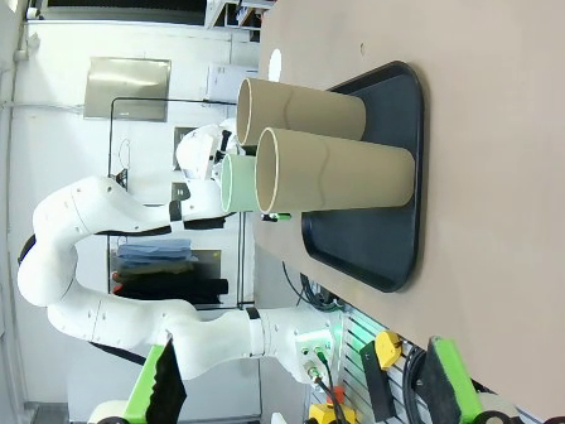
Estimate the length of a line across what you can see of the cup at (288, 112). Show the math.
Physical size: about 16.9 cm
Opposite edges: (237, 112), (365, 112)
Apparent size = 365 - 237 = 128 px
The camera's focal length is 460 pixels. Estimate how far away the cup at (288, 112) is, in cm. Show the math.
Distance = focal length * physical size / apparent size = 460 * 16.9 / 128 = 60.7 cm
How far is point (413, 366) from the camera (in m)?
0.697
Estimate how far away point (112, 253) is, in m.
4.018
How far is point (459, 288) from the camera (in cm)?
40.9
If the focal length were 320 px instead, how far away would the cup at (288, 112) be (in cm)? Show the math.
Distance = focal length * physical size / apparent size = 320 * 16.9 / 128 = 42.2 cm
